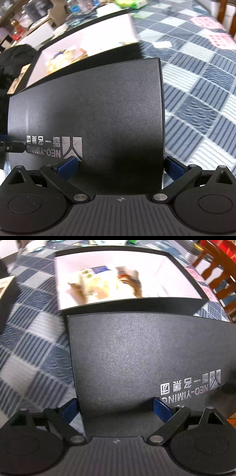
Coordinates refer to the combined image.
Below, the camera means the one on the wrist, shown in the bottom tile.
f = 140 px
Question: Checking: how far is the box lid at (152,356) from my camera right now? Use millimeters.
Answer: approx. 144 millimeters

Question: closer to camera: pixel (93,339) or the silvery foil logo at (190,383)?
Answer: pixel (93,339)

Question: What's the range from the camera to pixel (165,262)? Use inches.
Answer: approx. 12.6 inches

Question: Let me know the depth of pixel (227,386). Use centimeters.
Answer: approx. 17.3 centimeters

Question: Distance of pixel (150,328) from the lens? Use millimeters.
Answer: approx. 144 millimeters

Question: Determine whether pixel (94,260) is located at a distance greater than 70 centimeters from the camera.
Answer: nope

